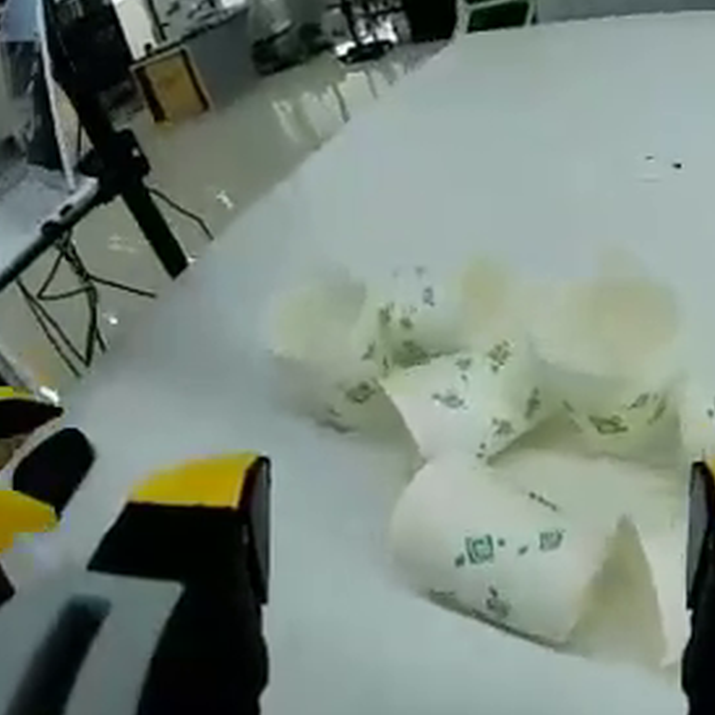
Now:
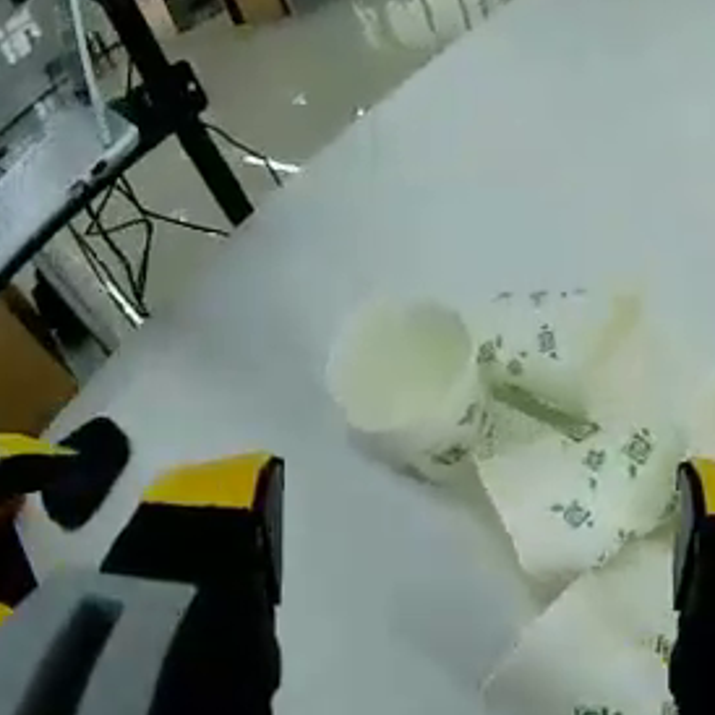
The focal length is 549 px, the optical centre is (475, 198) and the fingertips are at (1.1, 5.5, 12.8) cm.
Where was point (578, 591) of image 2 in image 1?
[459, 453]
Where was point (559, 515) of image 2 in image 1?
[438, 402]
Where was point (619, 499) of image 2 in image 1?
[490, 392]
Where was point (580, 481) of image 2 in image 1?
[453, 377]
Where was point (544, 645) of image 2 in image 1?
[433, 492]
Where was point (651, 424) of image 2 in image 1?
[510, 340]
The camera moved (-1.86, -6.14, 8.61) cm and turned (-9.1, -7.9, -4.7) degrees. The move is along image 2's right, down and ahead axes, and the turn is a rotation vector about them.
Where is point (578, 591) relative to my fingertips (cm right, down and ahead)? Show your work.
Match in image 1: (459, 453)
Lens distortion: too large to triangulate
Estimated depth ~ 15.5 cm
Right of the camera ~ 3.6 cm
Down from the camera ~ 13.8 cm
From the fingertips = (right, down, depth) - fingertips = (3.6, 13.8, 15.5) - (1.1, 5.5, 12.8) = (2.5, 8.3, 2.7) cm
Between the fingers? no
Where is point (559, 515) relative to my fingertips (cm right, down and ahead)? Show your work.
Match in image 1: (438, 402)
Lens distortion: too large to triangulate
Estimated depth ~ 18.0 cm
Right of the camera ~ 3.2 cm
Down from the camera ~ 11.9 cm
From the fingertips = (right, down, depth) - fingertips = (3.2, 11.9, 18.0) - (1.1, 5.5, 12.8) = (2.1, 6.4, 5.2) cm
Between the fingers? no
